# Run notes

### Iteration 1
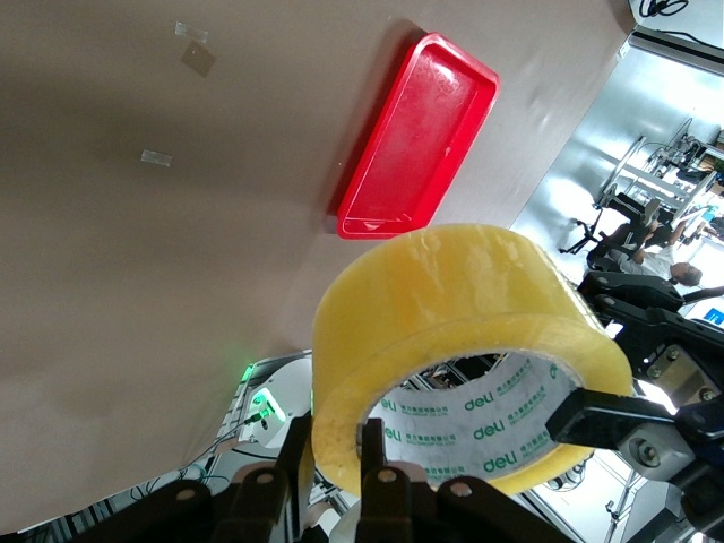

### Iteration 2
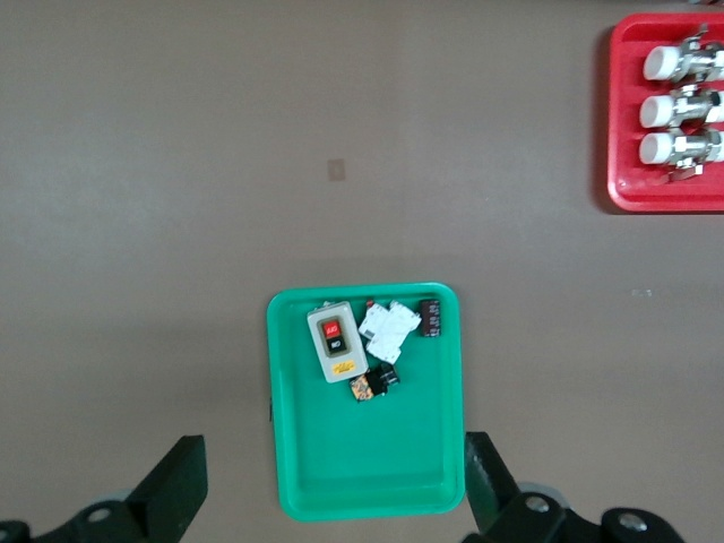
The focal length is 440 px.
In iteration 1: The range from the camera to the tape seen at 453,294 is 0.13 m.
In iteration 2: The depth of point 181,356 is 0.63 m.
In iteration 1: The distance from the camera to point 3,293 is 0.45 m.
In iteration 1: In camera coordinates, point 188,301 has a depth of 0.63 m.
